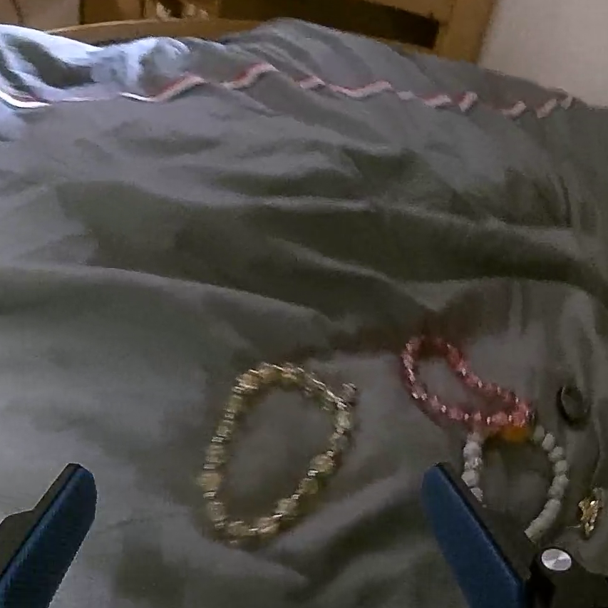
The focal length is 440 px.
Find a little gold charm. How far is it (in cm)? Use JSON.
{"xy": [267, 377], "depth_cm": 17.3}
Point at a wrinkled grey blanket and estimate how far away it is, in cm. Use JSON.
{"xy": [78, 254], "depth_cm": 18.6}
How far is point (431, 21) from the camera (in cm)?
68.8
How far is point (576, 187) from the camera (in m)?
0.349
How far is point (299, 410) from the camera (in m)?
0.168
